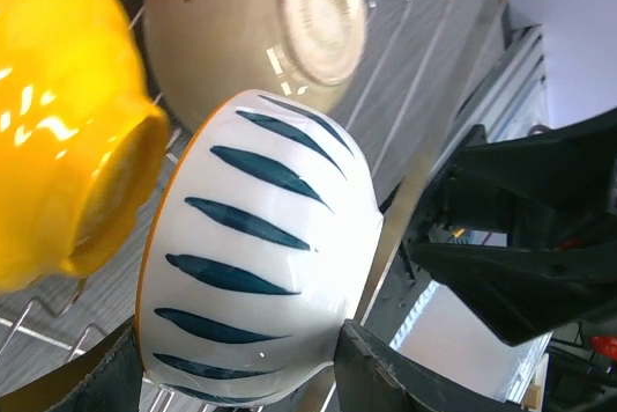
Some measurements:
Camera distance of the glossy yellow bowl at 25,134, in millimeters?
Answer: Close to 100 mm.
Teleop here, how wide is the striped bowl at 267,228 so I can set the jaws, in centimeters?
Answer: Approximately 6.2 cm.
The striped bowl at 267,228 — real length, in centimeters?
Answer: Probably 9.1 cm.
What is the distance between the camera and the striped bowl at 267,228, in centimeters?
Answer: 11.1 cm.
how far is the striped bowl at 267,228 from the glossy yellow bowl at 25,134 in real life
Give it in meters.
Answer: Close to 0.058 m.
